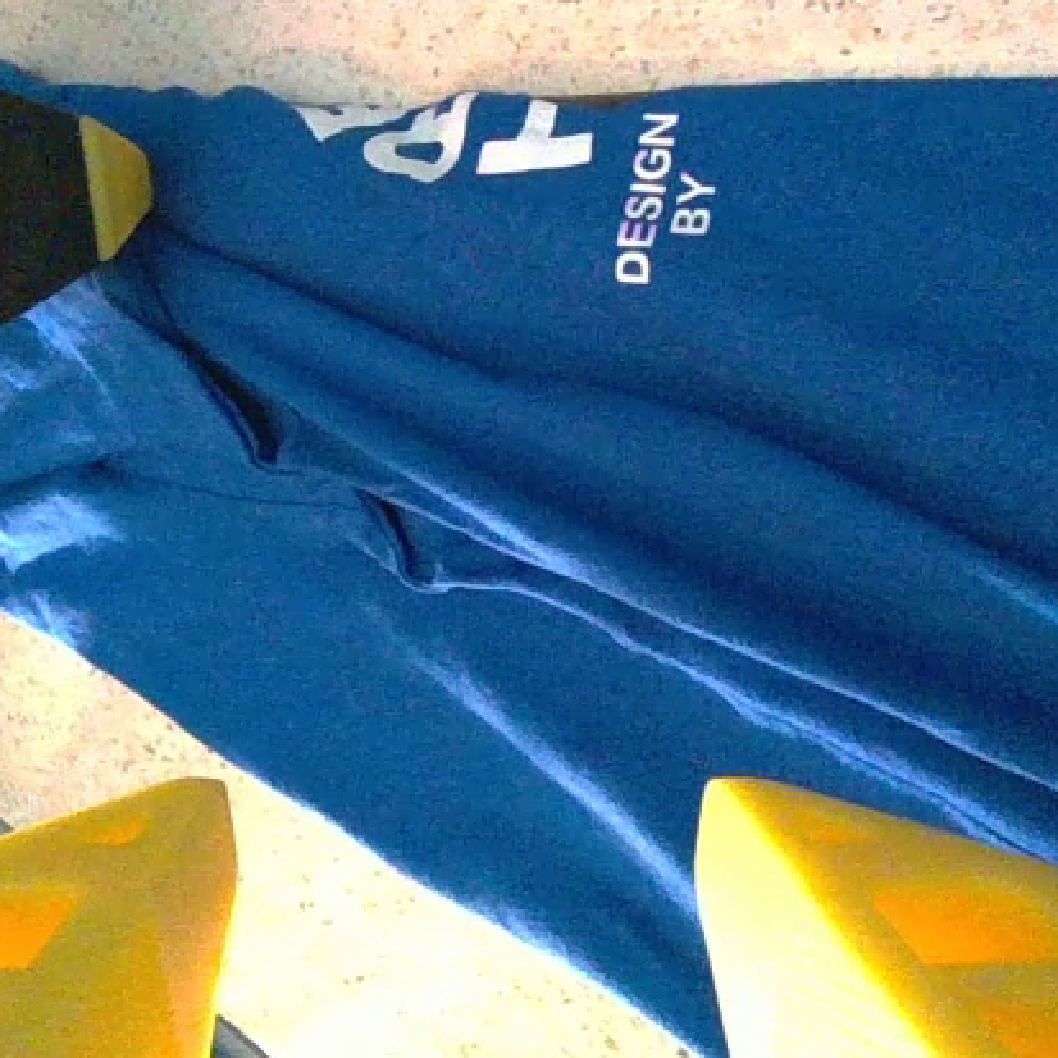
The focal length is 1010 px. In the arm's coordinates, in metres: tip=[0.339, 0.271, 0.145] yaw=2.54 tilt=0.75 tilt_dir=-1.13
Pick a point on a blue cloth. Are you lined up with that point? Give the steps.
Blue cloth: at (511, 495)
Spot straight below the gripper: (866, 583)
Offset right in the image ≈ -0.072 m
Offset up in the image ≈ 0.011 m
Image right, in the arm's axes = (cos(yaw), sin(yaw)) = (cos(2.54), sin(2.54)) = (-0.824, 0.566)
Image up, in the arm's axes = (-sin(yaw), cos(yaw)) = (-0.566, -0.824)
Move = offset right × image right + offset up × image up = -0.072 × (-0.824, 0.566) + 0.011 × (-0.566, -0.824) = (0.053, -0.050) m
Goal = tip + move = (0.339, 0.271) + (0.053, -0.050) = (0.392, 0.221) m
Distance to move = √(0.053² + (-0.050)²) = 0.073 m
Lined up (within 0.02 m)? 0.073 ≥ 0.02, so no
